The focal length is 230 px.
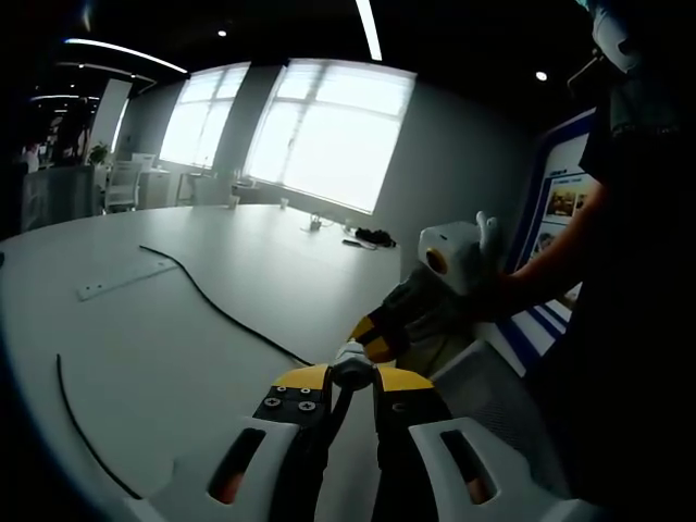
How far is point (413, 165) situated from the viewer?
2142 mm

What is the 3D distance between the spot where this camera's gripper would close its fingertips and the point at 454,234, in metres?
0.15

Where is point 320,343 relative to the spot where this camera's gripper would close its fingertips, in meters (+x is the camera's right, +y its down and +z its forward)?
(-0.064, 0.096, 0.309)

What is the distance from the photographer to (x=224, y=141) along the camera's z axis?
2.81m

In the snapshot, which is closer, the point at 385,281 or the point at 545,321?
the point at 385,281

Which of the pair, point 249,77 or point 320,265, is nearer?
point 320,265

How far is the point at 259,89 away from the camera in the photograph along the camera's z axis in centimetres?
249.9

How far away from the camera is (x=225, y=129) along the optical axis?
2.77 meters

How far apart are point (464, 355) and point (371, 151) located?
243.2 cm

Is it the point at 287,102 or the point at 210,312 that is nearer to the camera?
the point at 210,312

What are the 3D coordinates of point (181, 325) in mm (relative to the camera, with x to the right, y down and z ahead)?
(-298, 109, 310)

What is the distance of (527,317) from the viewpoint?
138.1 centimetres

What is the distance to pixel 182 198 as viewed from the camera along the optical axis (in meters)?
2.75

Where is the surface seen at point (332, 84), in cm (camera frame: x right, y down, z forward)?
(-24.5, -225.2, 224.8)

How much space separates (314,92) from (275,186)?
135.2 cm

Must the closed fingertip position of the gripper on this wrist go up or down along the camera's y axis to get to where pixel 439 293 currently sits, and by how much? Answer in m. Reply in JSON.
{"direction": "up", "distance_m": 0.027}

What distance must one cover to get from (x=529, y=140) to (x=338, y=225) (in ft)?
7.46

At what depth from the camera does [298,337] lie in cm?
41.7

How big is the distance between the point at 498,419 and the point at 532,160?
261.8cm

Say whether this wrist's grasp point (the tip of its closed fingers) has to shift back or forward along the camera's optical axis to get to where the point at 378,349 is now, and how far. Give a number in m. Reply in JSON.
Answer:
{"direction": "forward", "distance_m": 0.105}

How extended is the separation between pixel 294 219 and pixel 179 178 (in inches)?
101.21

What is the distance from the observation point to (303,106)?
2410 millimetres

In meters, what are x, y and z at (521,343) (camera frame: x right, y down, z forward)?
(1.317, 0.619, 1.351)

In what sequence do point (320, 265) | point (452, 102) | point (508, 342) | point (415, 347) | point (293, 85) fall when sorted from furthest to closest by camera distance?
point (293, 85), point (452, 102), point (508, 342), point (320, 265), point (415, 347)

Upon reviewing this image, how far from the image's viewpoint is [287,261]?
0.77m

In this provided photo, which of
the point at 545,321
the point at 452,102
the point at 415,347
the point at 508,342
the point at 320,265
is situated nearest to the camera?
the point at 415,347

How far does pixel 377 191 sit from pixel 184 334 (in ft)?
7.65
